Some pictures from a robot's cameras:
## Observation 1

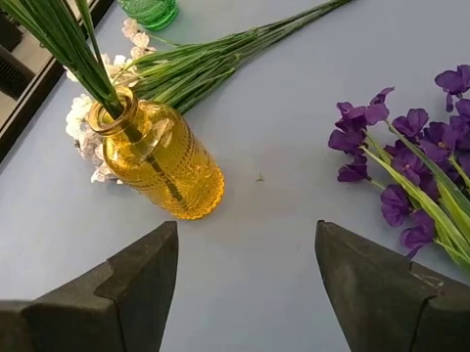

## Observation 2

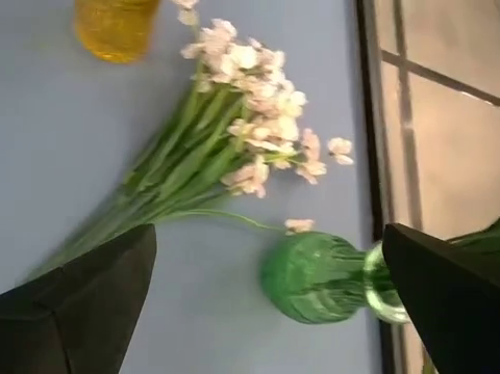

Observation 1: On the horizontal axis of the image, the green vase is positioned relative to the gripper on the left.
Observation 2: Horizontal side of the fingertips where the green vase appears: right
